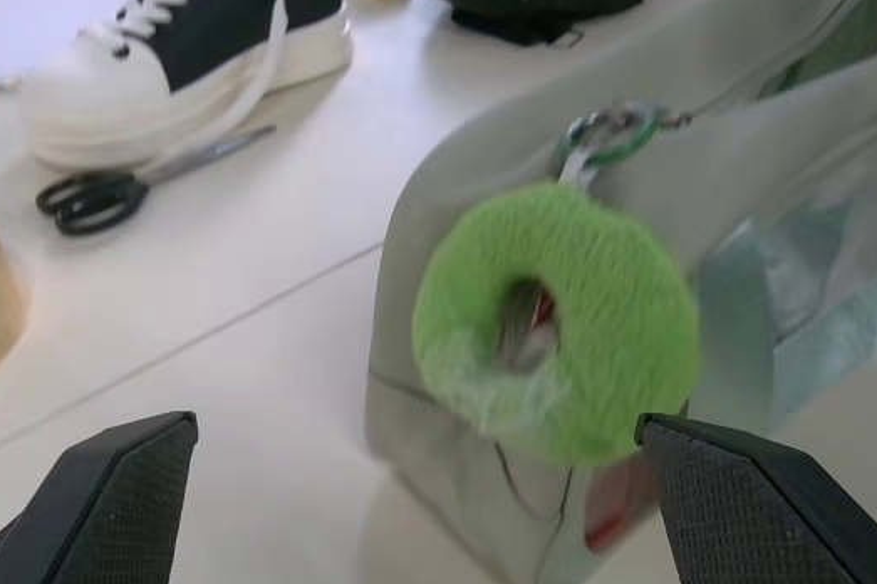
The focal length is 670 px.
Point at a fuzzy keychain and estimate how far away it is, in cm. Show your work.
Position in the image: (545, 260)
Edges: (414, 310), (681, 275)
Apparent span = sqrt((681 - 414)^2 + (310 - 275)^2) = 269 px
True span: about 6.1 cm
Depth = focal length * true span / apparent span = 670 * 6.1 / 269 = 15.2 cm
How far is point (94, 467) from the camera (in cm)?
7.4
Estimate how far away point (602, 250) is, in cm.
13.4
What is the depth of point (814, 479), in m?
0.072
